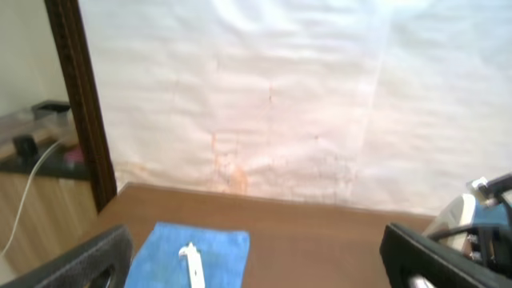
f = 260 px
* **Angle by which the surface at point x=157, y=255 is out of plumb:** 89°
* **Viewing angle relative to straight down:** 62°
